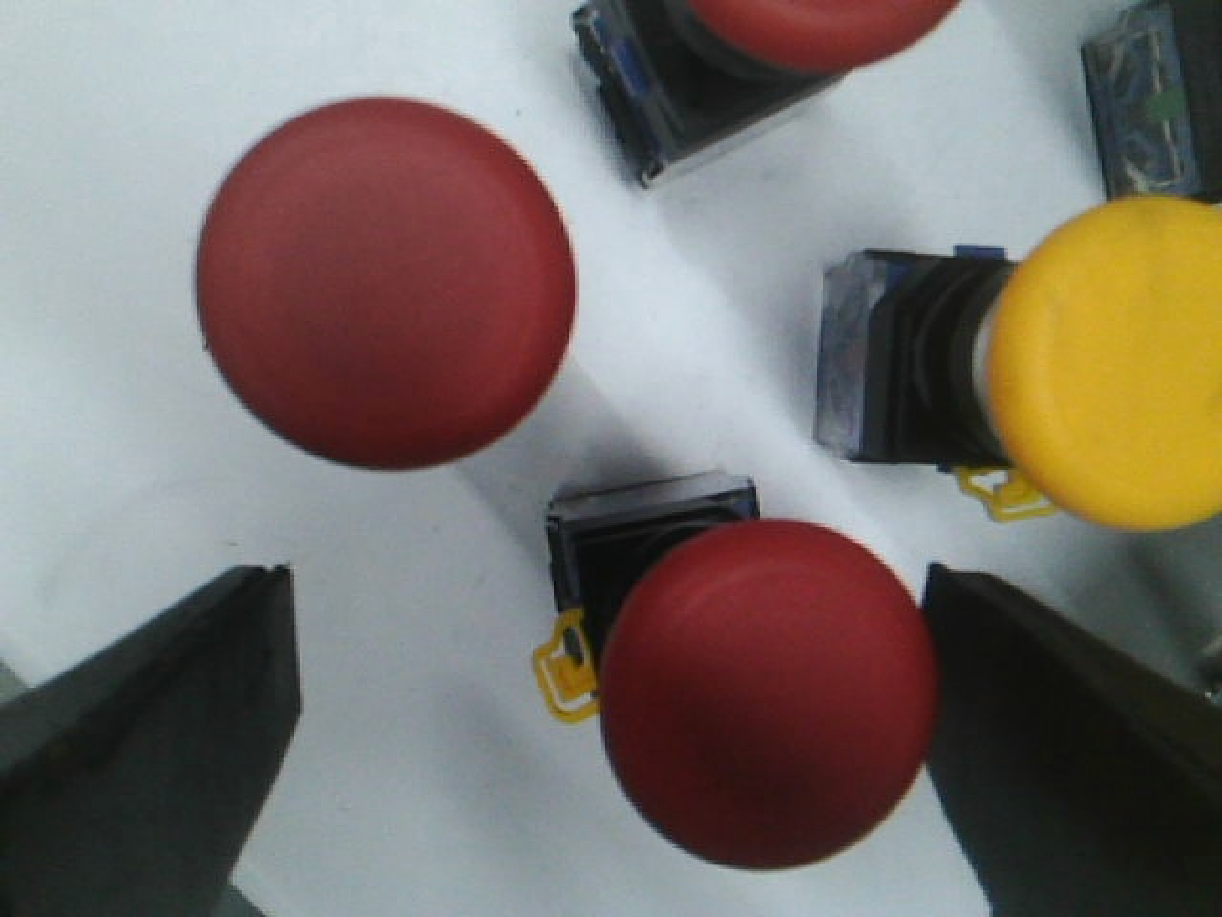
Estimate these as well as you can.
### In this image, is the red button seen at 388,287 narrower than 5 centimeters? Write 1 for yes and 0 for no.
1

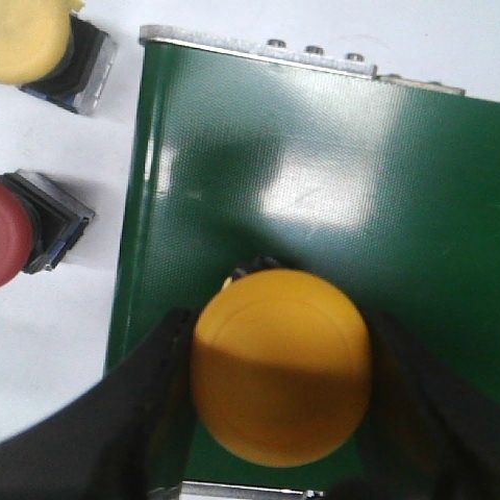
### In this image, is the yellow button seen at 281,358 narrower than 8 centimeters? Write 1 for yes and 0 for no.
1

